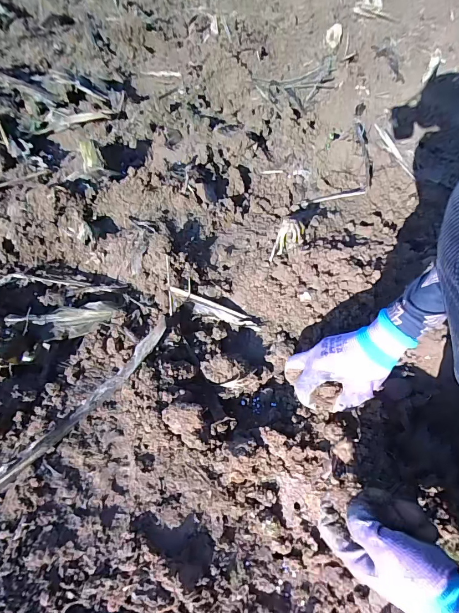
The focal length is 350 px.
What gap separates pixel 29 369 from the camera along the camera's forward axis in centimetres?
47.8

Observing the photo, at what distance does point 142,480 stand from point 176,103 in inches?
36.95

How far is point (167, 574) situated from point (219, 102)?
111.2 centimetres

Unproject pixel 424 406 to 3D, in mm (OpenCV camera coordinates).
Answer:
(268, 139, 464)

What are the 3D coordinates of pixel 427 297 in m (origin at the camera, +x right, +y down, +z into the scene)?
(0.201, -0.008, 0.352)

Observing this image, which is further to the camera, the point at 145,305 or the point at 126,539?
the point at 145,305

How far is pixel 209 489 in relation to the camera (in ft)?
1.271

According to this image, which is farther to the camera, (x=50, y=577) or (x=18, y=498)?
(x=18, y=498)

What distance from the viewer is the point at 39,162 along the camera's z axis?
2.501 feet

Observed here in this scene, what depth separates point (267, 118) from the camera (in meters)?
0.934

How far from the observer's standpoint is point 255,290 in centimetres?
55.8

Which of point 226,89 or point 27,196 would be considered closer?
point 27,196

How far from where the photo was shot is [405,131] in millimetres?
952

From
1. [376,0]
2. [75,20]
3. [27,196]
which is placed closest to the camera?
[27,196]

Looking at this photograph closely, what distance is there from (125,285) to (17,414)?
0.246 m

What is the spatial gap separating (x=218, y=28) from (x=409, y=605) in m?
1.474

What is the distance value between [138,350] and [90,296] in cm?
17.0

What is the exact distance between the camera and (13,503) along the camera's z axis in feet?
1.194

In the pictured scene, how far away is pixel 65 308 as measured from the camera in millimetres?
520

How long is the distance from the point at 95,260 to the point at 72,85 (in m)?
0.586

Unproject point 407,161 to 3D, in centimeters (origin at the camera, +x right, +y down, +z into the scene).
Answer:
(40.1, -32.1, 80.9)

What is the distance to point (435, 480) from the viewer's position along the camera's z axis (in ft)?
1.284

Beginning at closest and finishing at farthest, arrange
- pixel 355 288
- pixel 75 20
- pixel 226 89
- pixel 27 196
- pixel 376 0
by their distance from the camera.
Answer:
pixel 355 288 < pixel 27 196 < pixel 226 89 < pixel 75 20 < pixel 376 0
